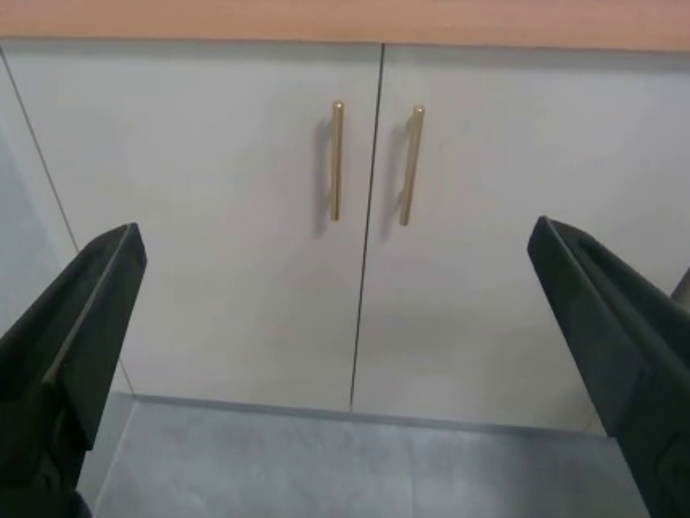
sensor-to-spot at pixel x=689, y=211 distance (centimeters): 64.3
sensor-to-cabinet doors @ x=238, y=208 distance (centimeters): 65.2
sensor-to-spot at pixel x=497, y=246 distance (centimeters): 68.6
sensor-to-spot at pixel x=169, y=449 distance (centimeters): 100.5
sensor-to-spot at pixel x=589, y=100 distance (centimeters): 54.7
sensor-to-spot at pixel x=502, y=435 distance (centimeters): 108.1
